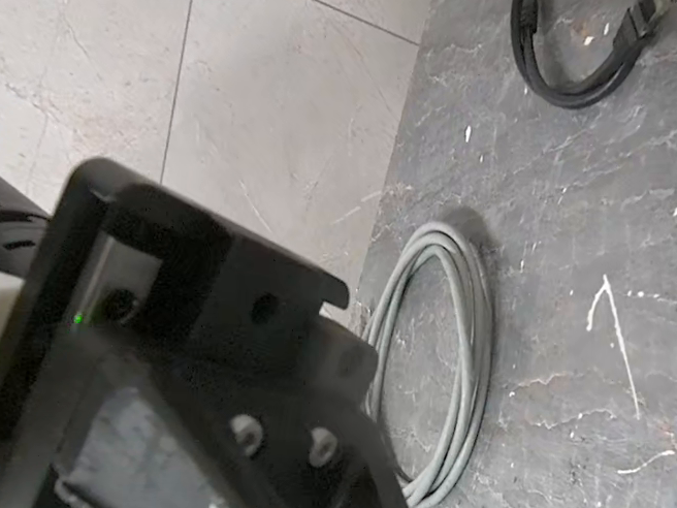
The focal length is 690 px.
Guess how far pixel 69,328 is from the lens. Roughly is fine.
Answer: about 13 centimeters
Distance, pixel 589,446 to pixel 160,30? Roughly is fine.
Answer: about 52 centimeters
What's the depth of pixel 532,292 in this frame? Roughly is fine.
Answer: about 37 centimeters
